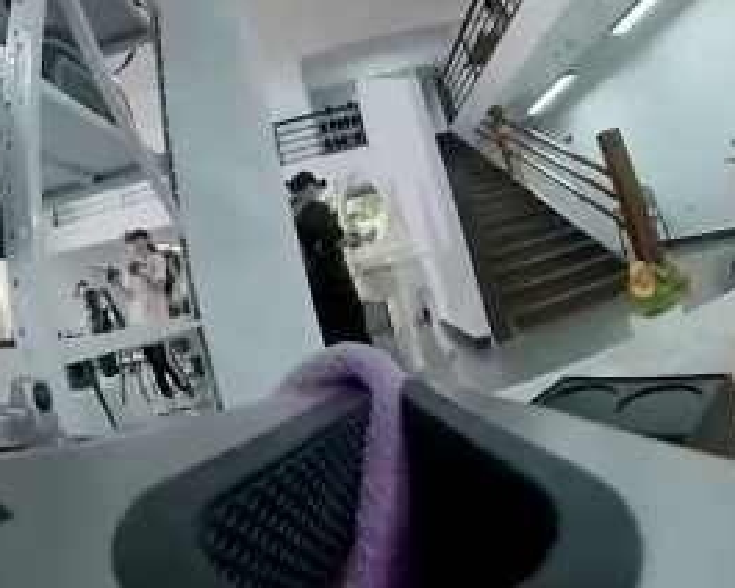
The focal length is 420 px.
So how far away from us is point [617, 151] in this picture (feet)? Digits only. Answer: 9.2
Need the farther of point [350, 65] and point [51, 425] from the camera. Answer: point [350, 65]
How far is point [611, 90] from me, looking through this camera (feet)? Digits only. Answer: 13.2
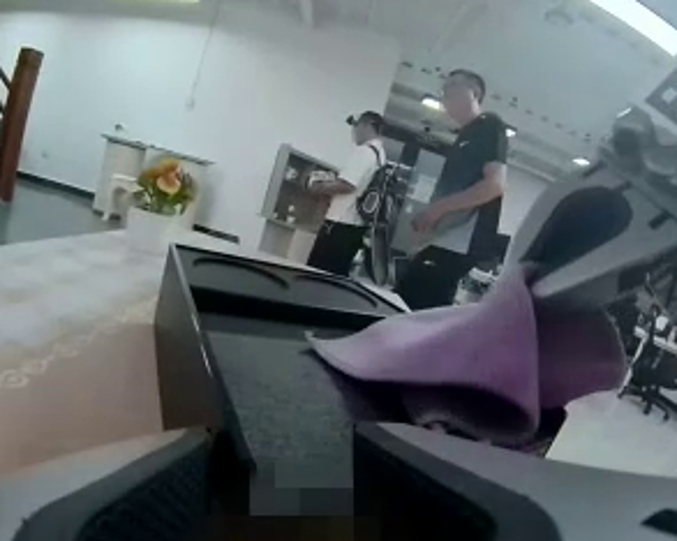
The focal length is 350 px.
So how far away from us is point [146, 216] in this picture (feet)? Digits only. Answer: 1.6
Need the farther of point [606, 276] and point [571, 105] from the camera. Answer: point [571, 105]
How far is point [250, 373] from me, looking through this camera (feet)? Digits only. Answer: 0.5
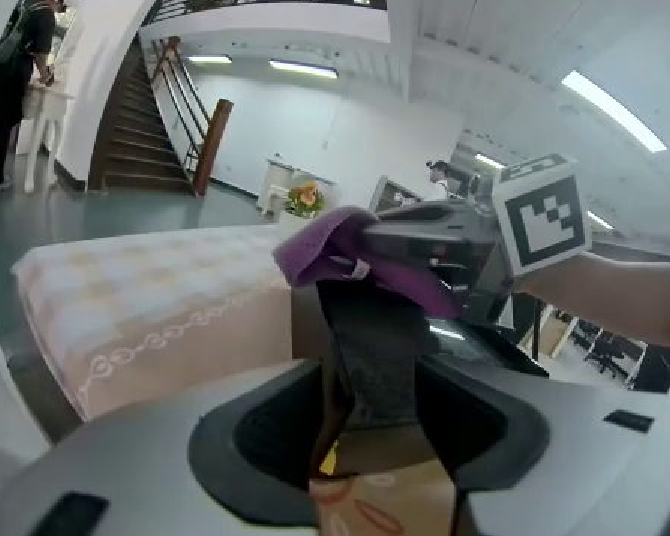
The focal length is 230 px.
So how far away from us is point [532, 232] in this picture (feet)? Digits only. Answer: 0.4
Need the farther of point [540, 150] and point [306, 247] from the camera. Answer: point [540, 150]
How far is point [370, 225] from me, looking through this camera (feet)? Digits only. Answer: 0.7
